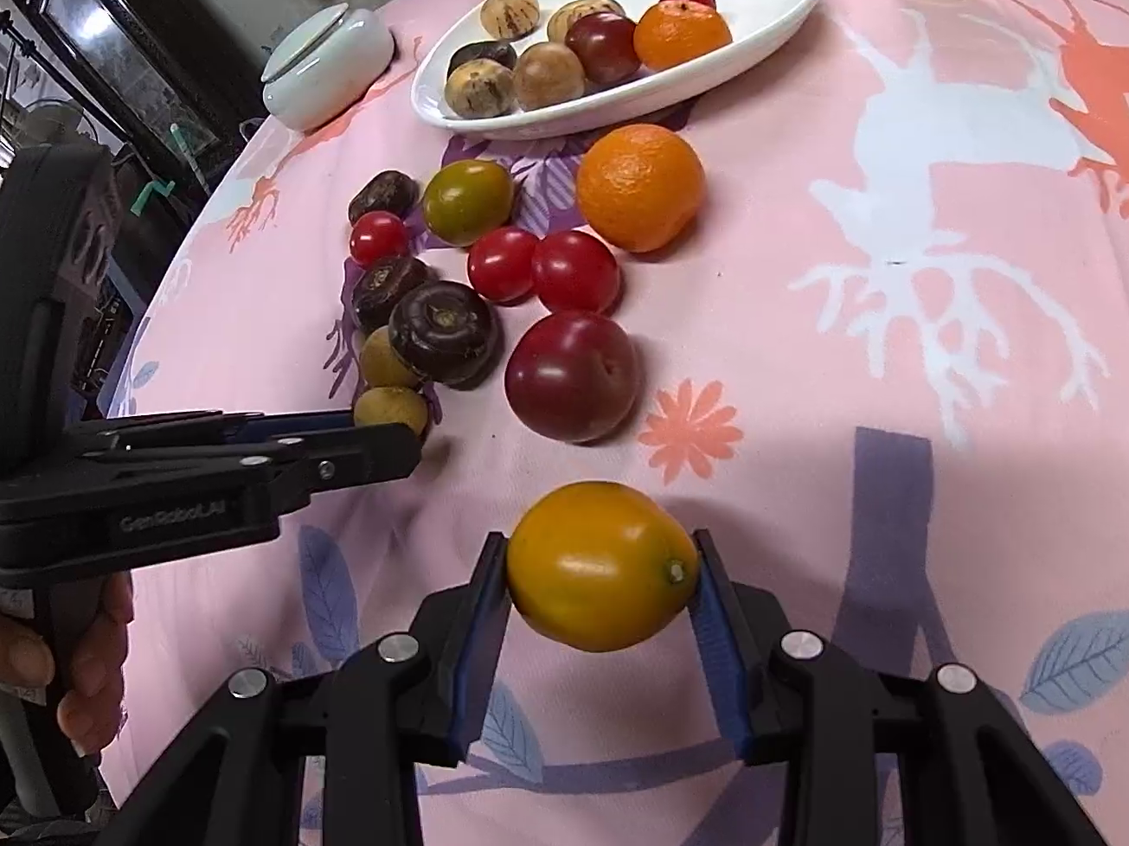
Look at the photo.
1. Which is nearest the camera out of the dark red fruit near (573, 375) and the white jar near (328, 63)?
dark red fruit
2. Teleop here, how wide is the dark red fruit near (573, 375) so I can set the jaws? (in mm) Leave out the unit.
41
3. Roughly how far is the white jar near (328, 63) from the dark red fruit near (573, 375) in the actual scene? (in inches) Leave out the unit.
16.7
